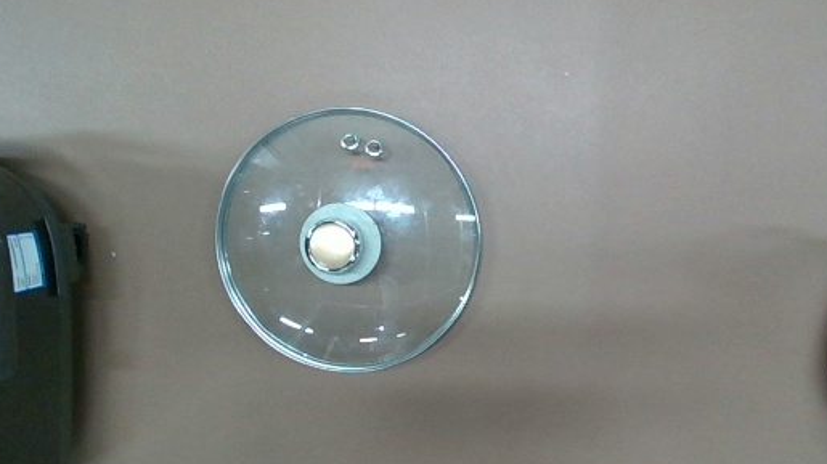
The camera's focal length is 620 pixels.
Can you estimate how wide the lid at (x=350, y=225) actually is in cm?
roughly 23.5 centimeters
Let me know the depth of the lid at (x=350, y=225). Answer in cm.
roughly 51.0 centimeters
